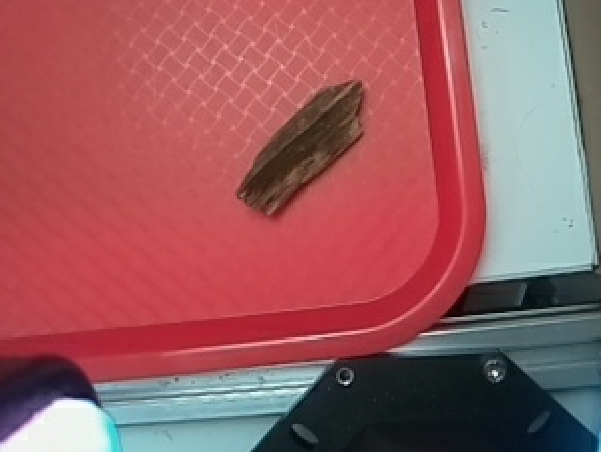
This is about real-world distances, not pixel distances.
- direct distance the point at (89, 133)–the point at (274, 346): 12.5 cm
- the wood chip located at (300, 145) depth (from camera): 28.9 cm
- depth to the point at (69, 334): 29.8 cm
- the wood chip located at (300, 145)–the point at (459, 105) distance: 7.1 cm
